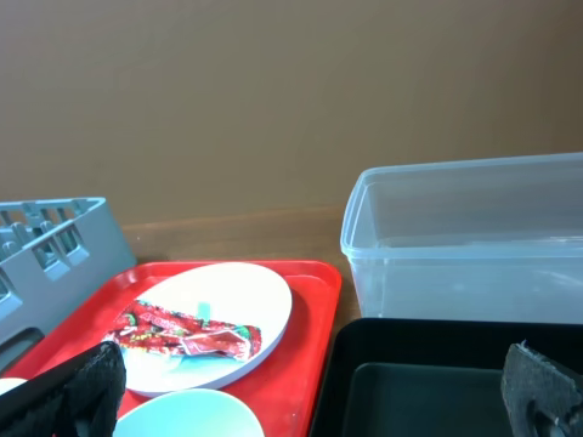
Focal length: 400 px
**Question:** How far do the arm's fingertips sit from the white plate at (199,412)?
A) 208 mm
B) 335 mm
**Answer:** A

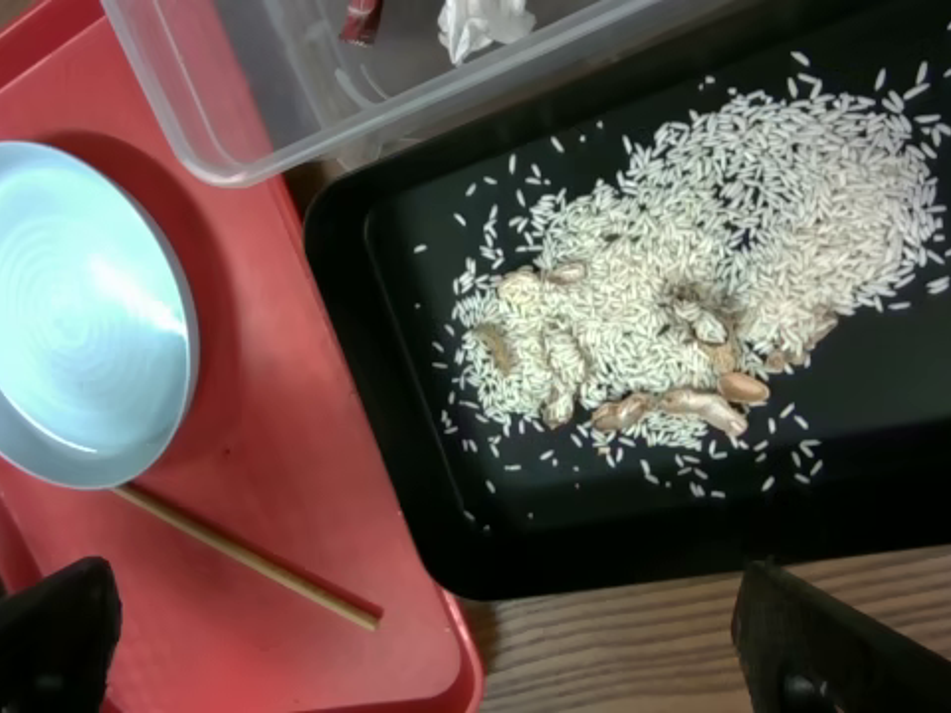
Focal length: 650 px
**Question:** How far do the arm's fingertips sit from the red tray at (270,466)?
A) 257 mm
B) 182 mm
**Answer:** A

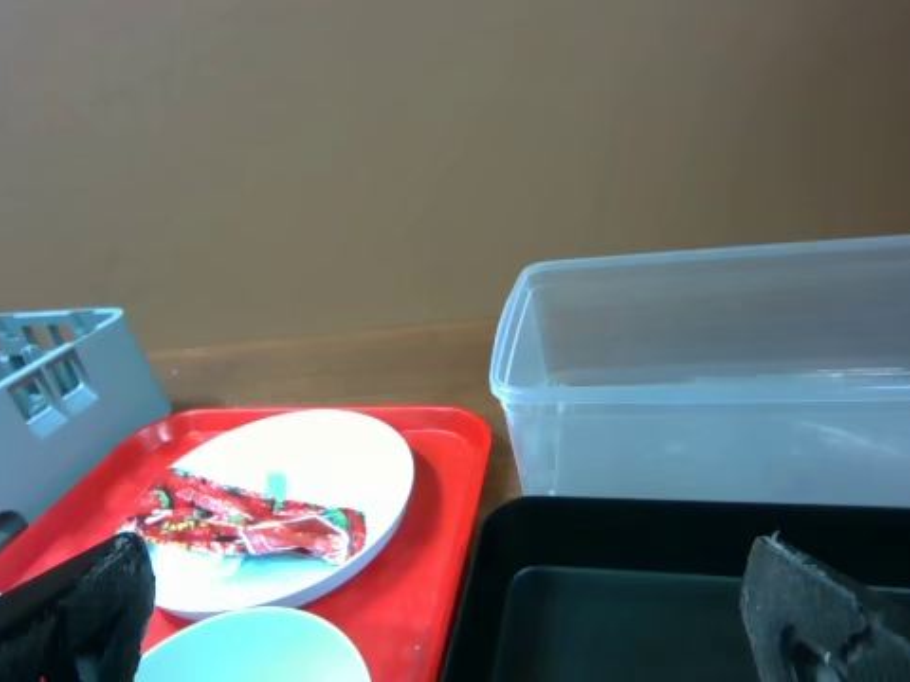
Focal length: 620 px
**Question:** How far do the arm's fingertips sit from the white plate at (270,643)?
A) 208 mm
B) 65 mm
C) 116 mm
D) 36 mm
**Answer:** A

